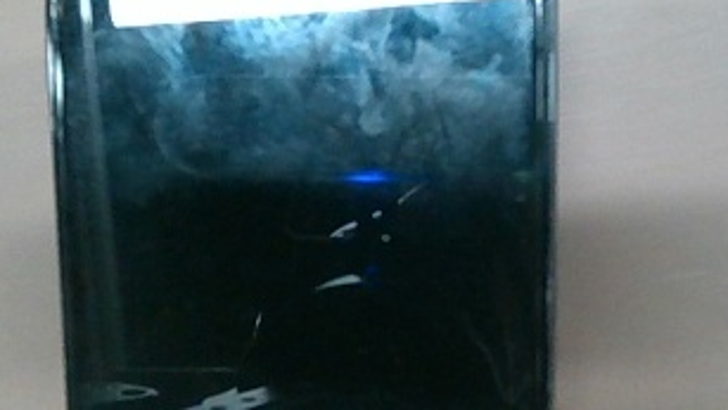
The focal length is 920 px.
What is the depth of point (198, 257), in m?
0.133
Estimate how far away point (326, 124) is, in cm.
13.0
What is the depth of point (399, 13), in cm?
12.8
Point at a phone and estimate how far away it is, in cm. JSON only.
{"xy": [304, 143], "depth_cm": 13.1}
